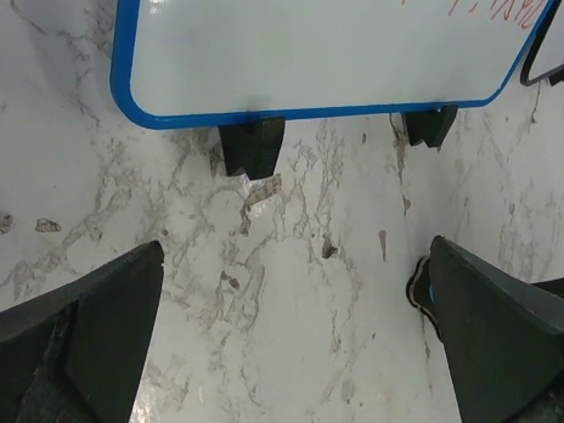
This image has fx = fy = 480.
Estimate how far the whiteboard at x=264, y=7 sits to the left or right of the gripper tips.
=> Left by 12 millimeters.
120 millimeters forward along the gripper axis — would that still leave it short of the whiteboard at x=264, y=7?
=> No.
